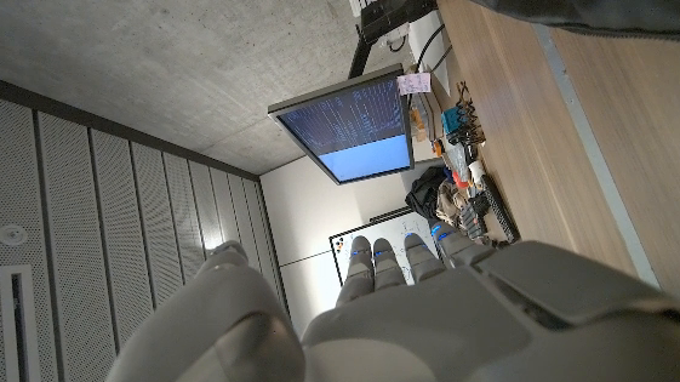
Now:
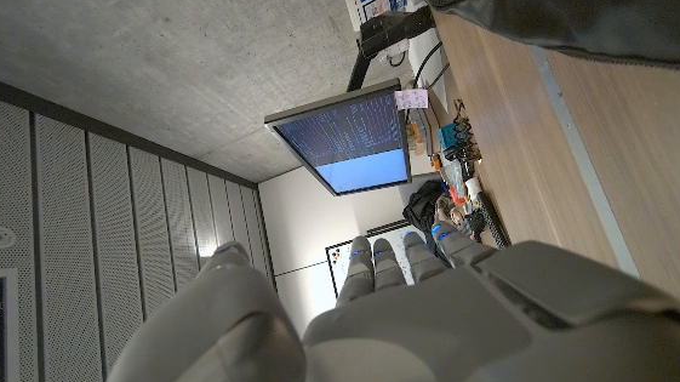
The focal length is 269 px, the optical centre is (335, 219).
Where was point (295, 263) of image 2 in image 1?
[299, 253]
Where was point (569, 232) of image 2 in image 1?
[572, 206]
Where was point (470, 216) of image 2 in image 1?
[474, 199]
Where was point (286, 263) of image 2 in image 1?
[291, 254]
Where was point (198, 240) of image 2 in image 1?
[203, 233]
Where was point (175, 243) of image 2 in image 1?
[181, 236]
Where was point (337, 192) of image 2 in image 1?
[340, 180]
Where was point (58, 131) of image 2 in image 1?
[62, 128]
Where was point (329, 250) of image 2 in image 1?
[332, 239]
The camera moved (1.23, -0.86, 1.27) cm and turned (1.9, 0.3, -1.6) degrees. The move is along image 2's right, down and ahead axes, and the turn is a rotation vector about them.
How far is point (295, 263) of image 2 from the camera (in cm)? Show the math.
In image 1: (299, 253)
Lens distortion: small
With the camera's turn undone = (299, 253) rotated by (-1.9, -0.3, 1.6) degrees = (296, 261)
Shift in y = 261 - 263 = -2 px, too small to triangulate
Depth: about 257.5 cm
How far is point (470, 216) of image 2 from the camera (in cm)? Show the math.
In image 1: (474, 199)
Lens distortion: small
With the camera's turn undone = (474, 199) rotated by (-1.9, -0.3, 1.6) degrees = (472, 212)
Shift in y = 212 - 216 = -4 px, too small to triangulate
Depth: about 81.5 cm
